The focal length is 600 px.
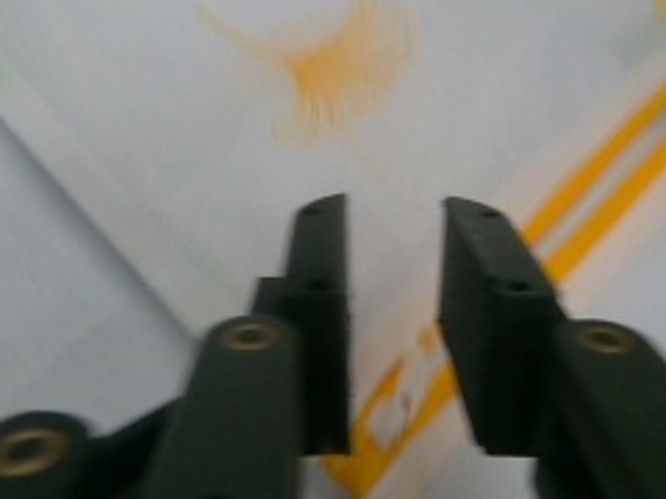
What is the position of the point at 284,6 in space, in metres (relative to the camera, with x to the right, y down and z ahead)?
(-0.014, -0.070, 0.176)

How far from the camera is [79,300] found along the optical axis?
133 mm

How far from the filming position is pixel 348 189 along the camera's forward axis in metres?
0.15

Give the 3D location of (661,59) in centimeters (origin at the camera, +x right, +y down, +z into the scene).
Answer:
(9.8, -5.7, 17.7)

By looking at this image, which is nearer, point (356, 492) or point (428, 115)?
point (356, 492)

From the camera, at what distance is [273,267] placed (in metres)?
0.14

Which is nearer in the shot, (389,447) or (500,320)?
(500,320)

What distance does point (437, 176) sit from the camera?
0.15 metres

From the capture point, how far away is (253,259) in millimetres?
139

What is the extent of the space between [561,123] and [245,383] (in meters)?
0.13

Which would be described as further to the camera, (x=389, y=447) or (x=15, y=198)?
(x=15, y=198)

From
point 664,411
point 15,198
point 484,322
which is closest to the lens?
point 664,411

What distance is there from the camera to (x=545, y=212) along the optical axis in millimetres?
149

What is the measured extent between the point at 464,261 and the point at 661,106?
0.12m

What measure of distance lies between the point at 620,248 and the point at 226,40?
118 mm

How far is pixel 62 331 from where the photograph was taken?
0.13m

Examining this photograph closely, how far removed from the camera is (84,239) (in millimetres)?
139

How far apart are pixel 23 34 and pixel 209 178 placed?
0.07 m

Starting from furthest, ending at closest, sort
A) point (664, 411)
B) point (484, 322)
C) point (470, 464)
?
1. point (470, 464)
2. point (484, 322)
3. point (664, 411)

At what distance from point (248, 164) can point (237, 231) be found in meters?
0.02

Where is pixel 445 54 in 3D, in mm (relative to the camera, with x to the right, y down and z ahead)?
(32, -56, 172)

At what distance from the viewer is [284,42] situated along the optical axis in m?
0.17

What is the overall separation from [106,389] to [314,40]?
10.7 centimetres
